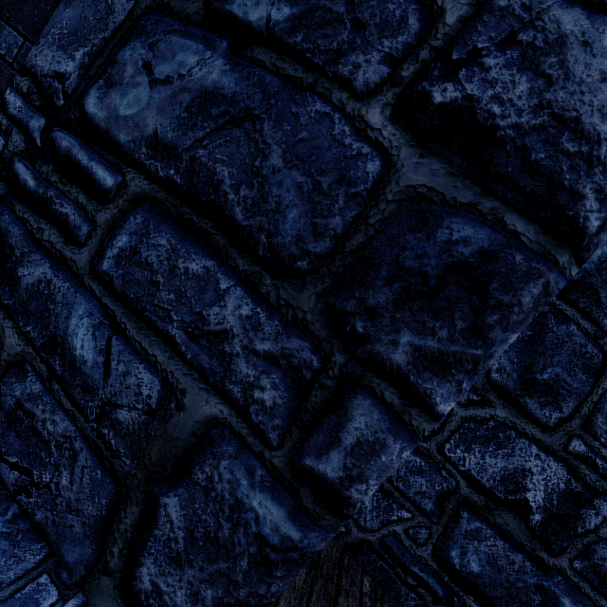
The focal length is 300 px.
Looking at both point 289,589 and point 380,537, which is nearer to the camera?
point 289,589

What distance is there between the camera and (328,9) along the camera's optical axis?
1076mm

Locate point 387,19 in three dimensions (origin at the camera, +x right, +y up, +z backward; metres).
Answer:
(0.28, 0.96, -1.03)

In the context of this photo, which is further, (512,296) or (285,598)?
(285,598)

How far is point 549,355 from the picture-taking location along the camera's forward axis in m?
2.28

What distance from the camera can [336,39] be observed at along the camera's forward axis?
3.50ft

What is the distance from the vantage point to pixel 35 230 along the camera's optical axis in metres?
1.33

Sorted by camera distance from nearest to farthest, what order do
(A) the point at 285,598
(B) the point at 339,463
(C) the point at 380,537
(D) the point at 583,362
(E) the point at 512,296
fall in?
1. (E) the point at 512,296
2. (B) the point at 339,463
3. (A) the point at 285,598
4. (D) the point at 583,362
5. (C) the point at 380,537

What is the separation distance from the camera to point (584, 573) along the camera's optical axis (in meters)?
2.18

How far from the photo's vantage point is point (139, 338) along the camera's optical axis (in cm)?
120

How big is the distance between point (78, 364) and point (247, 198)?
0.98m

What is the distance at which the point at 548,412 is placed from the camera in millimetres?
2270

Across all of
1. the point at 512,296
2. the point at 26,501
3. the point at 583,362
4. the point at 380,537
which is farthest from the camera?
the point at 380,537

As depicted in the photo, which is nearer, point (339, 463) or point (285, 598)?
point (339, 463)

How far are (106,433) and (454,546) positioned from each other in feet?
8.77

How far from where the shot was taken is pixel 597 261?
2236mm

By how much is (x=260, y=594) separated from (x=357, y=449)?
0.65 meters

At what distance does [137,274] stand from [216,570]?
1.14 metres

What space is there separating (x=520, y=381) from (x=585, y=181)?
1910 millimetres

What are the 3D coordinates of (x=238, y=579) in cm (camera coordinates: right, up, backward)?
(-23, -98, -108)

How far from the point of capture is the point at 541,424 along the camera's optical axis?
2.28 metres

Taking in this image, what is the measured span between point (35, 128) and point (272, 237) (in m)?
1.25

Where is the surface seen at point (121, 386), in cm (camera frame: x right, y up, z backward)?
(-72, -33, -121)
